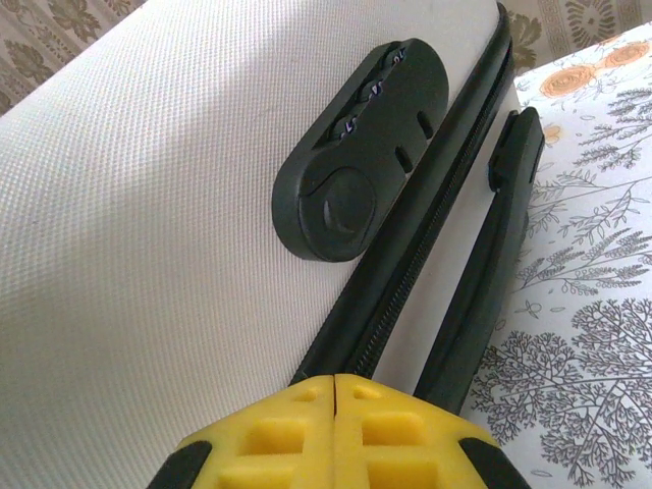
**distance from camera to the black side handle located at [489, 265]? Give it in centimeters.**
16.3 cm

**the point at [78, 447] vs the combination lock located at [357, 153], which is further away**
the combination lock located at [357, 153]

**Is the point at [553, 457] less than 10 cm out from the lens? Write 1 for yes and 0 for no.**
0

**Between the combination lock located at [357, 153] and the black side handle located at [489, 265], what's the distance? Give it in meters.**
0.089 m

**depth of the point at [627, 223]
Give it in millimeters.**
215 mm

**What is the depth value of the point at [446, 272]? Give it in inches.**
6.0 in

